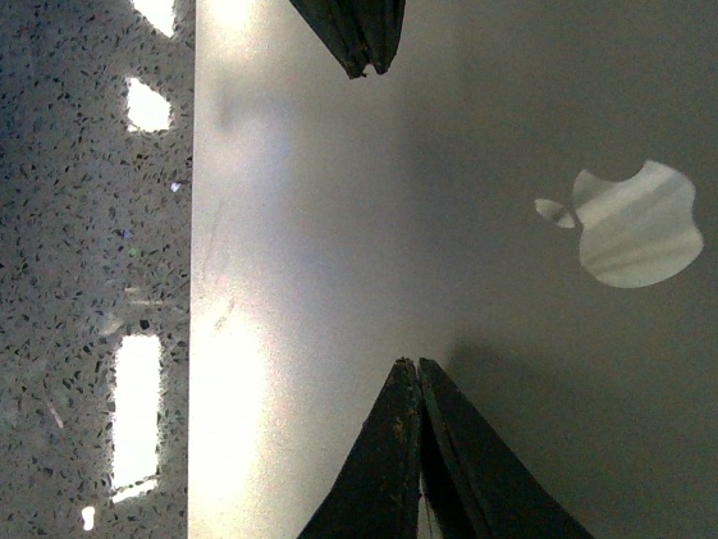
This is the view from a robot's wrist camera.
From the camera, how far is pixel (x=693, y=274)? Answer: 4.4in.
How far off is pixel (x=269, y=81) from the lid at (x=525, y=103)? Answer: 2.6in.
Guess how far pixel (x=269, y=81) is from the lens. Answer: 5.3in.
What distance is the lid at (x=525, y=103) from the camera at? Answer: 4.9in.
Is pixel (x=122, y=351) less than 3in away from where the picture was taken? Answer: No.
the camera and pixel (x=293, y=329) less than 10in apart? Answer: Yes.
Could you check if pixel (x=222, y=298) is closer to the camera than 8in? Answer: Yes.
